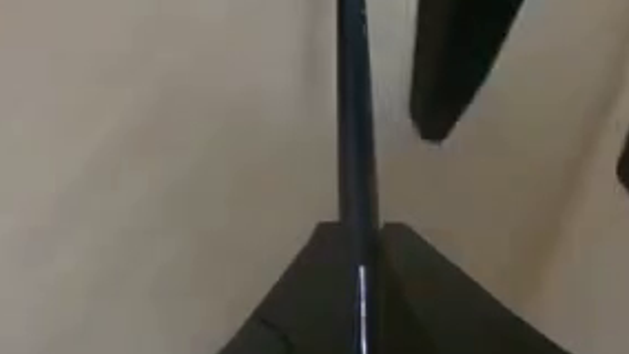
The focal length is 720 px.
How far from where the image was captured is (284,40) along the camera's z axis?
0.150m

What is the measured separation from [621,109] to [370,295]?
0.330 ft

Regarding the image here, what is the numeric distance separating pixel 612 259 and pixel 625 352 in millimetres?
18

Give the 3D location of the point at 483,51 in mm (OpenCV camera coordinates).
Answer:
(25, -18, 105)

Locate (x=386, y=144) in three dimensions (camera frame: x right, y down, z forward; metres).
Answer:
(0.014, -0.007, 0.144)

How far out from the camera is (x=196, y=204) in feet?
0.424

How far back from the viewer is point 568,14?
0.567ft

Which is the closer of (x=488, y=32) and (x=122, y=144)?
(x=488, y=32)

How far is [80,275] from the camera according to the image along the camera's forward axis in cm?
11.9

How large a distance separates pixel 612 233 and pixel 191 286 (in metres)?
0.085

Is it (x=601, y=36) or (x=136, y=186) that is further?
(x=601, y=36)

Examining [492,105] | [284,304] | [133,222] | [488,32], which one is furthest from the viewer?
[492,105]

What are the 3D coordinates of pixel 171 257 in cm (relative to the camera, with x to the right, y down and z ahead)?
(-2.5, 1.4, 12.4)

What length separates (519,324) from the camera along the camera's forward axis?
0.247 feet

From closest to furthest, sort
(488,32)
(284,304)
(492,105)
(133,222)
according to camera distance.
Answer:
1. (284,304)
2. (488,32)
3. (133,222)
4. (492,105)

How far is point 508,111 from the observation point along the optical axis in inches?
6.11

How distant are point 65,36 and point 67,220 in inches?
1.54

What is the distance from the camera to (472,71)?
0.352 ft

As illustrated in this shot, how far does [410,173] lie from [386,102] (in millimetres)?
17

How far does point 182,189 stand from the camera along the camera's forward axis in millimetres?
130

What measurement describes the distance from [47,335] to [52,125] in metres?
0.039

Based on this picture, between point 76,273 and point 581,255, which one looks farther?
point 581,255

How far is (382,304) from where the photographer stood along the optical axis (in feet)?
0.289
